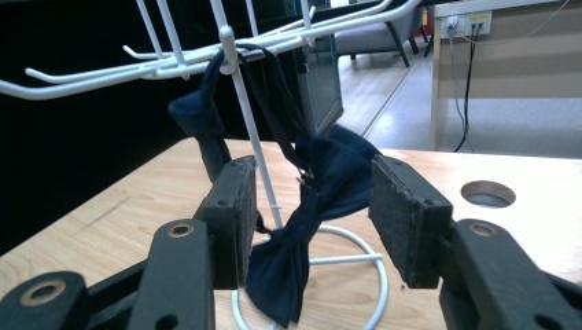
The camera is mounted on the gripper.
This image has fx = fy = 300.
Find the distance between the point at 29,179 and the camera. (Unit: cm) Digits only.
91
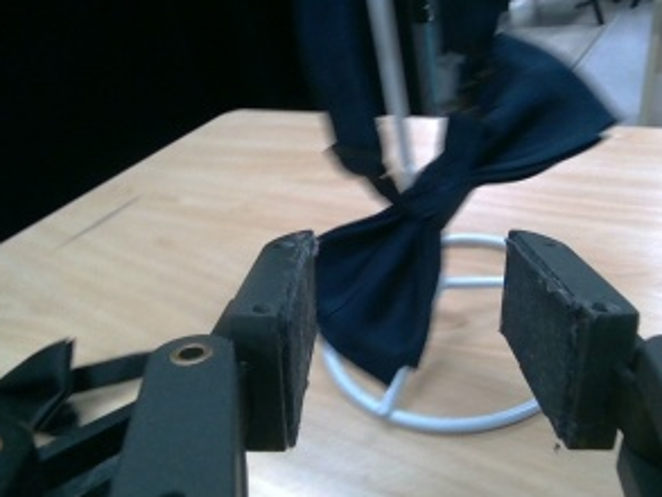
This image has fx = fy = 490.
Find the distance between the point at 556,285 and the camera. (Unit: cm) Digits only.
8
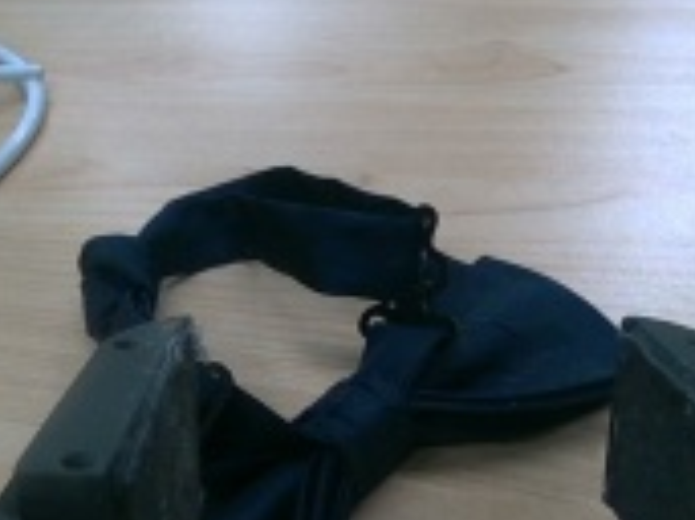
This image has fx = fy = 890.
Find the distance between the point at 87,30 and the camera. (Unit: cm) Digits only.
33
